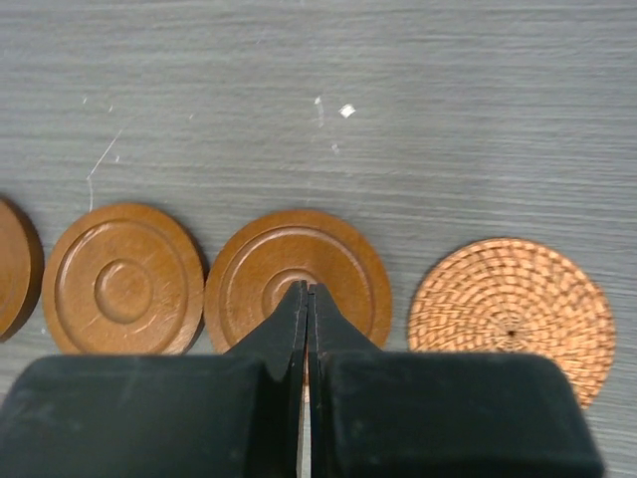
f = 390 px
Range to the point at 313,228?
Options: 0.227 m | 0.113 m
0.227 m
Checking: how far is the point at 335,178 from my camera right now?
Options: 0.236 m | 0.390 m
0.236 m
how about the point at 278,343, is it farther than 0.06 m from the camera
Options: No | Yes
Yes
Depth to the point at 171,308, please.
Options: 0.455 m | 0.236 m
0.236 m
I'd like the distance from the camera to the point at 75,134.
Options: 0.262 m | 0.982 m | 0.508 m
0.262 m
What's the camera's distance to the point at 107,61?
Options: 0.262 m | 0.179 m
0.262 m
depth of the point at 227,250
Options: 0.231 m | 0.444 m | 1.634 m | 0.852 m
0.231 m
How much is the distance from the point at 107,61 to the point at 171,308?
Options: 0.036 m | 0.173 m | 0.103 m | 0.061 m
0.173 m
